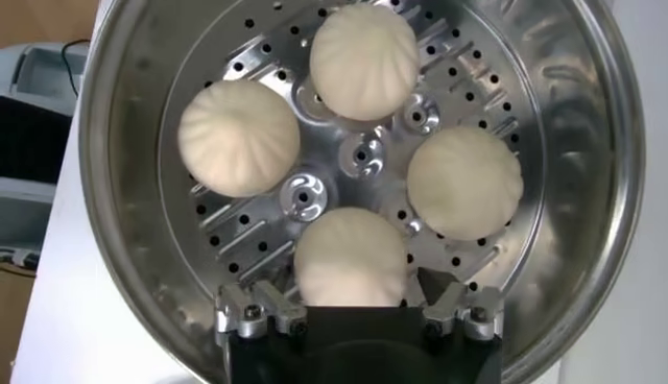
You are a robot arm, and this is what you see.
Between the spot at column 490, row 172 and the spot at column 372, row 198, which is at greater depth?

That's the spot at column 372, row 198.

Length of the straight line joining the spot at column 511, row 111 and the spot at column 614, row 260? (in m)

The distance is about 0.122 metres.

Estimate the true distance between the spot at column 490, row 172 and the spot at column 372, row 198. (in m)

Close to 0.081 metres.

